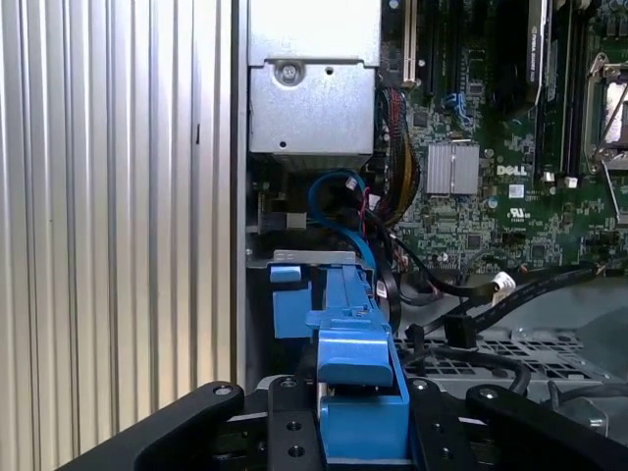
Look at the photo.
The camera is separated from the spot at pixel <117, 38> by 352 mm.
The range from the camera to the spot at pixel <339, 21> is 191 mm.
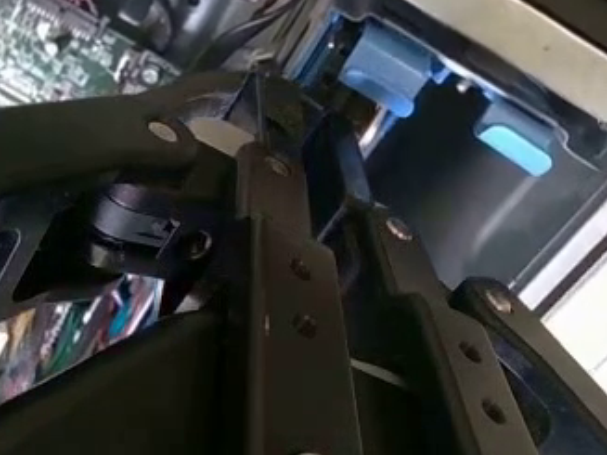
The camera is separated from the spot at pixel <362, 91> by 150 mm.
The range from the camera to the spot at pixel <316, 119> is 150 mm.
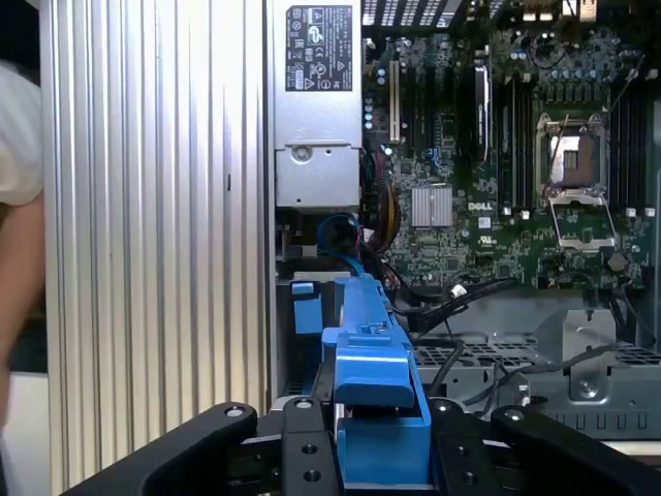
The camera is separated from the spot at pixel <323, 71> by 303 mm.
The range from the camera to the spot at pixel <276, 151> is 308 mm.
